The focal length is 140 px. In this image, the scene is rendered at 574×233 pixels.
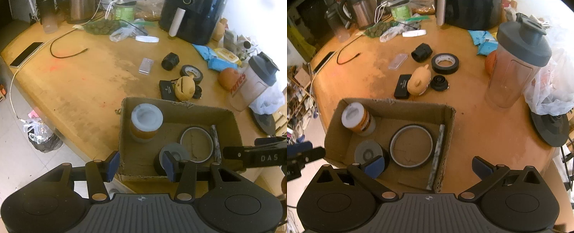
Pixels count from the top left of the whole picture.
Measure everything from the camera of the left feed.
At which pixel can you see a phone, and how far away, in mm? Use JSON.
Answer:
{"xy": [27, 53], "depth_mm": 377}

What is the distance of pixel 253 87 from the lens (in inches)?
10.94

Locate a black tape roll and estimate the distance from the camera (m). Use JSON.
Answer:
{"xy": [193, 70], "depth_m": 0.427}

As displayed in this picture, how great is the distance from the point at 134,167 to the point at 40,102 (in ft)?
0.917

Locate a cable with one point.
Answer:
[63,57]

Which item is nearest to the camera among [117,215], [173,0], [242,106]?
[117,215]

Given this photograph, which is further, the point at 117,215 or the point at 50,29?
the point at 50,29

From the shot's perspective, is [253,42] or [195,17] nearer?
[195,17]

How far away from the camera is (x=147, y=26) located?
1.884ft

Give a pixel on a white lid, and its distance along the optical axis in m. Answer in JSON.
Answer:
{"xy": [146, 122], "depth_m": 0.238}

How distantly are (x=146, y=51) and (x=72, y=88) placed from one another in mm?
272

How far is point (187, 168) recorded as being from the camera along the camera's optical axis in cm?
8.8

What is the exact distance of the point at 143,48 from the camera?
0.463 m

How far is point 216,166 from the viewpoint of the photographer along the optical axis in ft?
0.293

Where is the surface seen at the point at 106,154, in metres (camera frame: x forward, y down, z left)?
(0.262, 0.072, 0.070)

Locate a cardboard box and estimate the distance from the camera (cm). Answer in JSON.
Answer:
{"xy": [181, 106], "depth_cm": 26.6}

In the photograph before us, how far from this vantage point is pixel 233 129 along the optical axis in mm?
257

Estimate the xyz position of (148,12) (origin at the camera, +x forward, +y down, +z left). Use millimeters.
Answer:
(625, -562, -29)

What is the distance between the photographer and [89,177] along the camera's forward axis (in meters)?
0.076

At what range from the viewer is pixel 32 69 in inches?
13.76

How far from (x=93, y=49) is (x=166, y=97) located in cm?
30.6

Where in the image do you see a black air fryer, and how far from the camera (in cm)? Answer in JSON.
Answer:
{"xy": [193, 16], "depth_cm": 45.0}

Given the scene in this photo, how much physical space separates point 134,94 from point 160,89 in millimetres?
67
